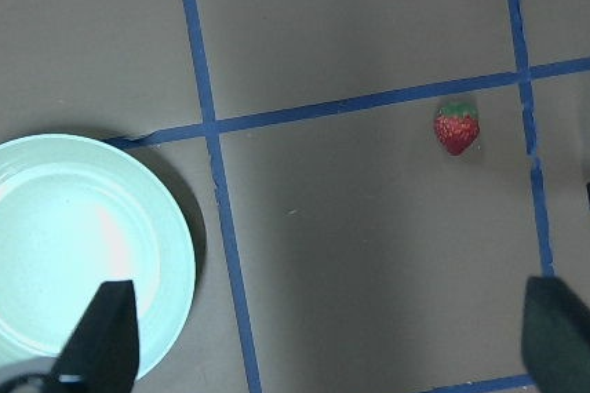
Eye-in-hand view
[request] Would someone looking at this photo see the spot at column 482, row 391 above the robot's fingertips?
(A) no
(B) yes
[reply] (A) no
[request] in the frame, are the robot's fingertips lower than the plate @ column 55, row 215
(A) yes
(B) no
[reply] (A) yes
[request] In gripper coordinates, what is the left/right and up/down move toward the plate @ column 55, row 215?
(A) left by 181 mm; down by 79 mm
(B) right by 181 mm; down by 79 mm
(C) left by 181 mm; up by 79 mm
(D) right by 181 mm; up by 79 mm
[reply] (A) left by 181 mm; down by 79 mm
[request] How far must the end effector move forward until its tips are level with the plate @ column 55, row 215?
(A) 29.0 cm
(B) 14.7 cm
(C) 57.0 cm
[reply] (A) 29.0 cm
